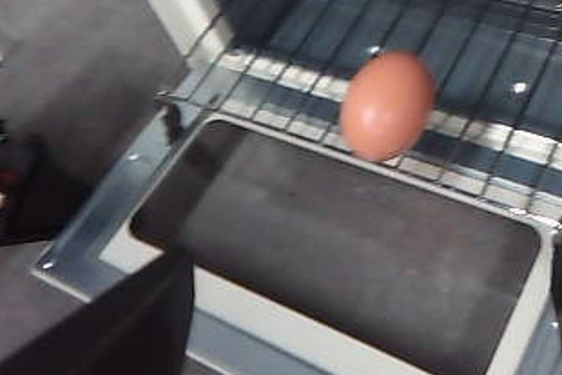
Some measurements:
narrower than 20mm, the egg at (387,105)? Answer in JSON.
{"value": false}

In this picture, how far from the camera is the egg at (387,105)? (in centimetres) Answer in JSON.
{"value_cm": 40.9}

